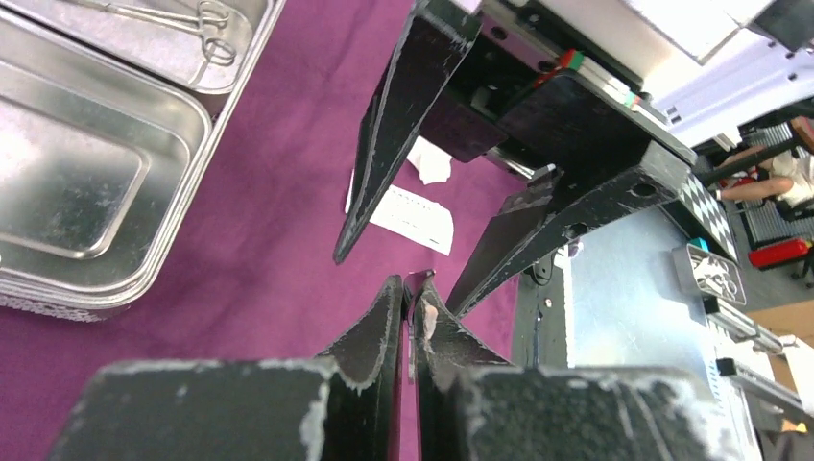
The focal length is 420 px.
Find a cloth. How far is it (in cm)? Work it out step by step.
Pixel: (789, 167)
Edge pixels: (792, 157), (792, 206)
Size in the image = 206 - 157 = 49 px
True size: about 36.2 cm
Distance from the camera = focal length * true size / size in the image = 420 * 36.2 / 49 = 310.3 cm
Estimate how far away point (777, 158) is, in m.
3.015
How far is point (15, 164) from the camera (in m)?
0.267
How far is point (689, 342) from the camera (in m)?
0.680
